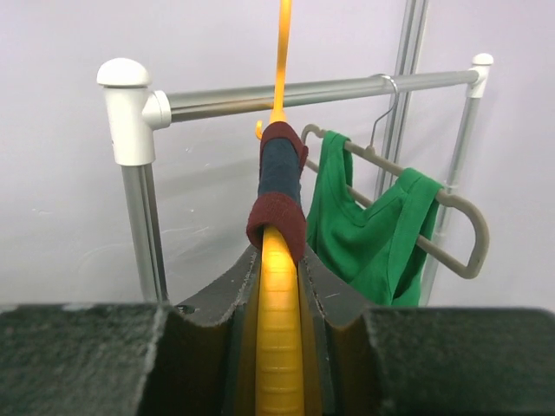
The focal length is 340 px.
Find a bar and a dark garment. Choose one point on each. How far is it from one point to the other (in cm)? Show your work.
Bar: at (137, 177), depth ≈ 22.6 cm
Dark garment: at (276, 208), depth ≈ 11.9 cm
Offset across the image ≈ 9.7 cm
Depth offset = 22.6 - 11.9 = 10.7 cm
Distance = √(offset across the image² + depth offset²) = √(9.7² + 10.7²) = 14.4 cm
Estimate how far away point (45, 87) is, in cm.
34.8
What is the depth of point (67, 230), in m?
0.411
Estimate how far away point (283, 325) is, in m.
0.098
